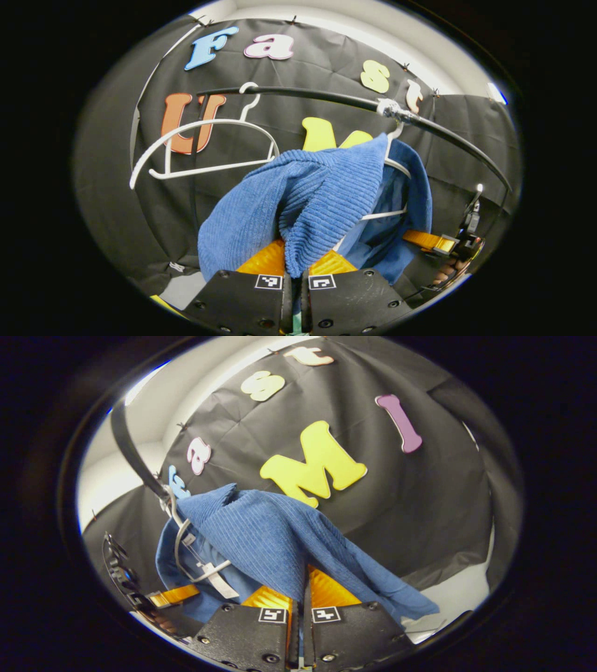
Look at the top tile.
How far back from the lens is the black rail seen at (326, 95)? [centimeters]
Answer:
18.1 cm
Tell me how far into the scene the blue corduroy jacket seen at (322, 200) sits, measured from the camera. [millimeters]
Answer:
102 mm
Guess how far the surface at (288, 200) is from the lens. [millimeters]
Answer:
118 mm
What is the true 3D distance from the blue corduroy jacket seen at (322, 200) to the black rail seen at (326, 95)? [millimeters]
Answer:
165 mm
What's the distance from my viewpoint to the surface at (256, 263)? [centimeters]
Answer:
8.1 cm
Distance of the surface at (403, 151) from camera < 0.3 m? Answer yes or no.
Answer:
yes
